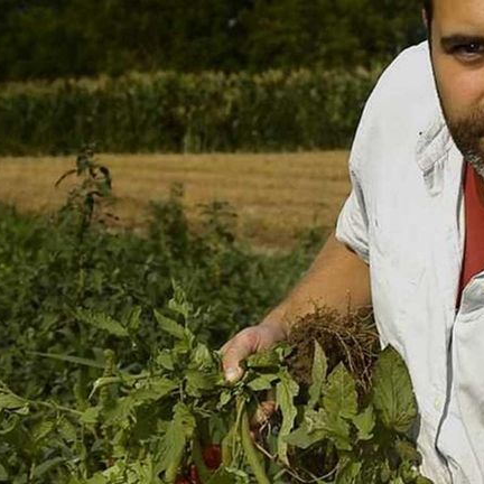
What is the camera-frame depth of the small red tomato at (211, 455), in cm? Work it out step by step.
Edge pixels: (212, 445), (212, 469)
Real size parallel to the image plane ≈ 3.8 cm
Size in the image = 469 - 445 = 24 px
Focal length ≈ 1570 px
Distance from the camera = focal length · real size / size in the image = 1570 · 3.8 / 24 = 248.6 cm
